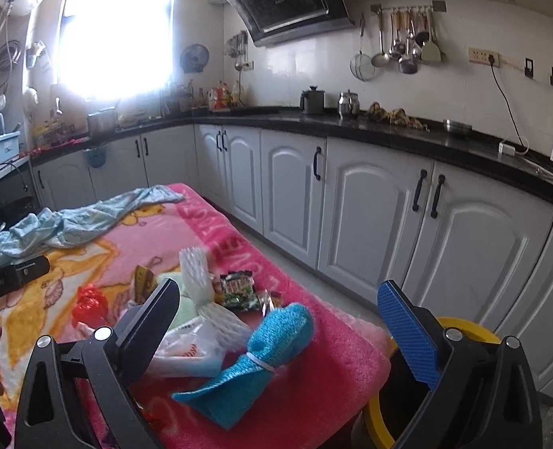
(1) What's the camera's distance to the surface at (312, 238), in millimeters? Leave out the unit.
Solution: 1051
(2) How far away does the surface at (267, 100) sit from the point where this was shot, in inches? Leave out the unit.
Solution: 69.9
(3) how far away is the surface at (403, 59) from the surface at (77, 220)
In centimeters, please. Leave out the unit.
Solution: 146.7
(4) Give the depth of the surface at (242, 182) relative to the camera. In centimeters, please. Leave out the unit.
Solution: 136.3
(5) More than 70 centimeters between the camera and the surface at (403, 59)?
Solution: Yes
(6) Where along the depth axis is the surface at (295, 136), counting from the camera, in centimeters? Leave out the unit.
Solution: 92.6
